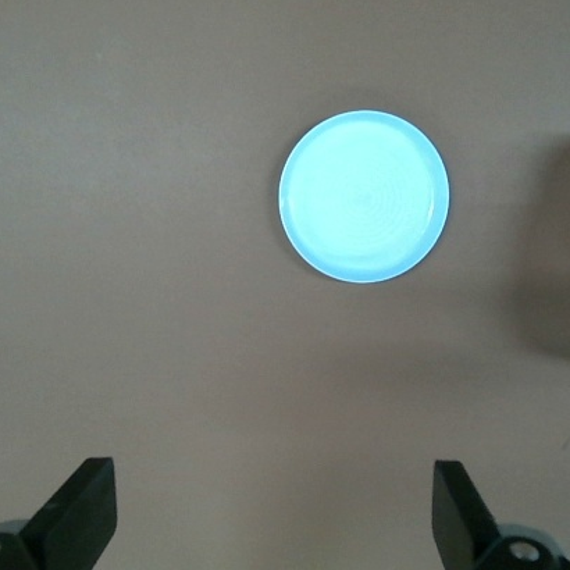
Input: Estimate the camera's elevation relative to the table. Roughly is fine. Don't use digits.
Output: Sixty-one centimetres
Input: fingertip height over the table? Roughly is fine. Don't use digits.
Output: Forty-six centimetres
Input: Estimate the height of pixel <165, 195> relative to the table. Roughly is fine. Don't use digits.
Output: Zero centimetres
